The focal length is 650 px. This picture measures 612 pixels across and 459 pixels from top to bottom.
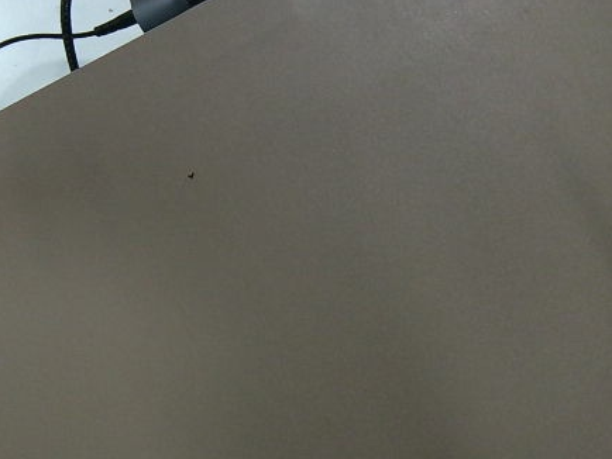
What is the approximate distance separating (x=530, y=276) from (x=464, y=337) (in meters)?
0.037

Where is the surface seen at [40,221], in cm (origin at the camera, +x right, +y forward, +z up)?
(-13.5, 32.9, 0.4)

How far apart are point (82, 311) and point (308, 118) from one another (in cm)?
14.4

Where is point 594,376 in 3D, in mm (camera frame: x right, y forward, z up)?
(114, 264, -58)

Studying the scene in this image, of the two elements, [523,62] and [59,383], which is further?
[59,383]

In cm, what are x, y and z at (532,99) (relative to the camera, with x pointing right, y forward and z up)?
(9.7, 27.9, 5.6)

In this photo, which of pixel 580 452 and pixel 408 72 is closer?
pixel 580 452

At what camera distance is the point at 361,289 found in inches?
11.37

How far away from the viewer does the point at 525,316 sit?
0.272m

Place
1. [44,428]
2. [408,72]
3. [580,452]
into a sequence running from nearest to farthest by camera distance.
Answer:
[580,452] < [408,72] < [44,428]

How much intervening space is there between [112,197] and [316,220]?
0.344 ft

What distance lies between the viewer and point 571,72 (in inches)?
10.88

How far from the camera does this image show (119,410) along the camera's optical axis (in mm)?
310

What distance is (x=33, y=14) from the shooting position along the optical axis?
0.463m

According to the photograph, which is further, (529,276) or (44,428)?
(44,428)

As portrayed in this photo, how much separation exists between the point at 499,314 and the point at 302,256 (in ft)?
0.287

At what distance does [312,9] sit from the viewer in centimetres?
30.6

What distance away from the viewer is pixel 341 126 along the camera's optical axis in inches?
11.72

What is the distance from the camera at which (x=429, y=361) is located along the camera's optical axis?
0.280 metres

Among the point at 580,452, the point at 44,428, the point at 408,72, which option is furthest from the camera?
the point at 44,428

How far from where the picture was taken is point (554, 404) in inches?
10.51

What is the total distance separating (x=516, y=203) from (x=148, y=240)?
170mm

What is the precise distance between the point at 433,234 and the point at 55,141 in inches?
7.72
